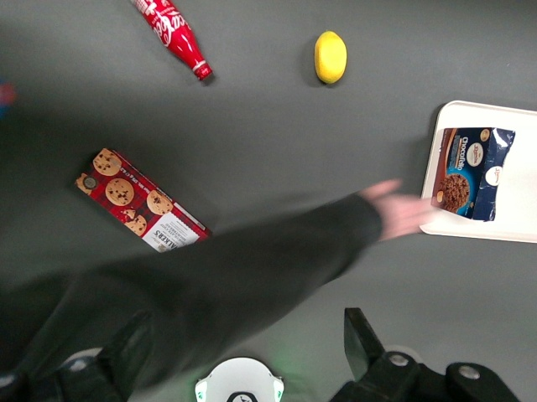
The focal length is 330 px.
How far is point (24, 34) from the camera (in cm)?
47.7
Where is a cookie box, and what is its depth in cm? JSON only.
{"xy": [112, 182], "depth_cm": 50.2}
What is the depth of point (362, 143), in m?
0.57
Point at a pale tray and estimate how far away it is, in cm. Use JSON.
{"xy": [515, 222], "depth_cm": 65.1}
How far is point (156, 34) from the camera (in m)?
0.49
